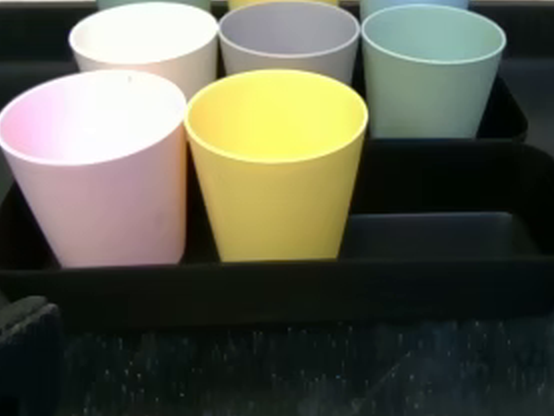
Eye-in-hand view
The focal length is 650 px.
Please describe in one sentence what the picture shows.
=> Several pastel-coloured cups, including pink, yellow, white, grey and green ones, stand in rows in black trays.
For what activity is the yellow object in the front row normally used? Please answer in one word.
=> Drinking
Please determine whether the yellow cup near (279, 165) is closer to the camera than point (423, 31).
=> Yes
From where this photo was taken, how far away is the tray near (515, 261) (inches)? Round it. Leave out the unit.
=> 10
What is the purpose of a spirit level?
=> A spirit level is used to check whether a surface is exactly horizontal or vertical.
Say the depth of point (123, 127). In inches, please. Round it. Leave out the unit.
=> 12
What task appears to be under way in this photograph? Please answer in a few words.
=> Arranging cups in trays
